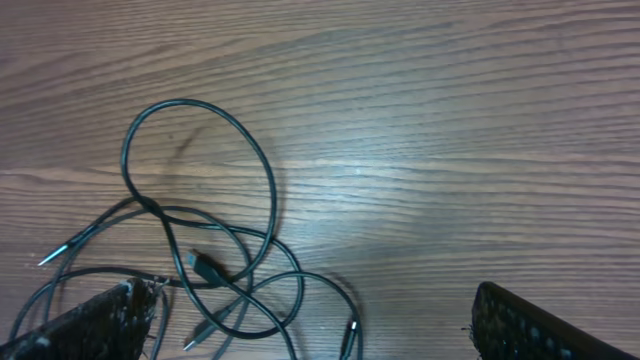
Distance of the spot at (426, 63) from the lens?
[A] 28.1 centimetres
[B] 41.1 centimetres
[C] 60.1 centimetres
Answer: A
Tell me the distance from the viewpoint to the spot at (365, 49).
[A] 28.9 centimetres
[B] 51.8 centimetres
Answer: A
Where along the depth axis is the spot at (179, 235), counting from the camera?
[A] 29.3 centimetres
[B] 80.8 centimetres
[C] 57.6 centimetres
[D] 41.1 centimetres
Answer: A
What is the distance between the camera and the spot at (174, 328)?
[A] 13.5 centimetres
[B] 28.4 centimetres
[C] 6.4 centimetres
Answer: B
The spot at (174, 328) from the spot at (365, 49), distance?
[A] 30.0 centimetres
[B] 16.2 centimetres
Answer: A
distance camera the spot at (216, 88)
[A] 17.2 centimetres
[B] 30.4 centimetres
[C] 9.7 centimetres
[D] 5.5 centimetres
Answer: B
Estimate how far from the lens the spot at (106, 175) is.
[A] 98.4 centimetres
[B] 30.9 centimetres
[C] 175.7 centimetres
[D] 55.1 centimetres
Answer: B
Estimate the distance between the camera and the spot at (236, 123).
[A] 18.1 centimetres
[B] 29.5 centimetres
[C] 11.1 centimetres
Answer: B
